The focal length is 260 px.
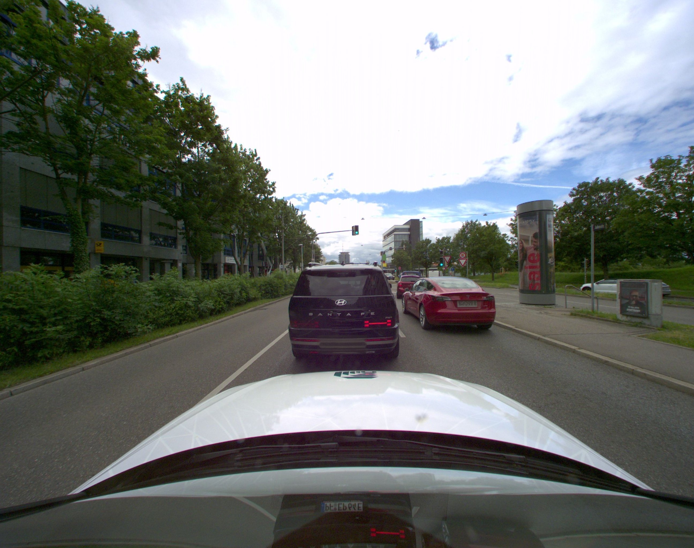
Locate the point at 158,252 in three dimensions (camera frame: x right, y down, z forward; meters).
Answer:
(-15.31, -1.51, 20.53)

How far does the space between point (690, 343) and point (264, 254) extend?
46065 mm

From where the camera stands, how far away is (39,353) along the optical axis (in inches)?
184

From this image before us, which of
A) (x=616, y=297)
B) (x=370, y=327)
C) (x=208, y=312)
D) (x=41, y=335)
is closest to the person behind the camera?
(x=370, y=327)

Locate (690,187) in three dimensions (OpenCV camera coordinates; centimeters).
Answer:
(2524, -626, 1936)

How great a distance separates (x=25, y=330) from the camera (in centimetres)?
445

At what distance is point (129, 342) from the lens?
6115mm

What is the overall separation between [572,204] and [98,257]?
4669cm

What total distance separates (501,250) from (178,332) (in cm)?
4470

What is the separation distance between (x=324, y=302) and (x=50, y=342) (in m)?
5.13

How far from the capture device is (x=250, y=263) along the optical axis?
40581 mm

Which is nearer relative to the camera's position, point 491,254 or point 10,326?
point 10,326

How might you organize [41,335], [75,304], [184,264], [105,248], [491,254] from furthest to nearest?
[491,254] > [184,264] > [105,248] > [75,304] > [41,335]

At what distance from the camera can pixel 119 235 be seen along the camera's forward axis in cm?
1726

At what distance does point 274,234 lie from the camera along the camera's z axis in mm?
42535

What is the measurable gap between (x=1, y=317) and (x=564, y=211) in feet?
150

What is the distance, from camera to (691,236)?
19683mm

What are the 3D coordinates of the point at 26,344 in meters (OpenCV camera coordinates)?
(-5.66, 1.23, 4.52)

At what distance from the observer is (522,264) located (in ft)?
41.1

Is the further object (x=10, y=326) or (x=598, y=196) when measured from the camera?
(x=598, y=196)

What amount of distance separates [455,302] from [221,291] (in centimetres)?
935

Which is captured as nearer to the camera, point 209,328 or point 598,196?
point 209,328

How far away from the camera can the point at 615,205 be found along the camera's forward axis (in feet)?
94.5
